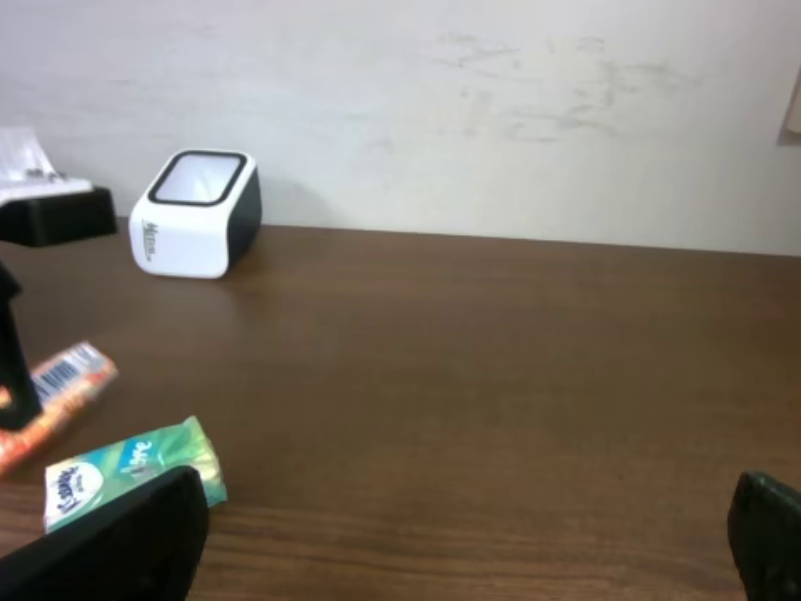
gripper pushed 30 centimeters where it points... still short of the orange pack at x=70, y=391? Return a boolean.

false

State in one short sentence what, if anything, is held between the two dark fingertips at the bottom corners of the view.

Nothing is held between the fingertips, which are wide apart.

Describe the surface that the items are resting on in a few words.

A dark brown wooden tabletop

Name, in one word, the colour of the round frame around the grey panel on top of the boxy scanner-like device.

Black, but the frame is a rounded square, not round.

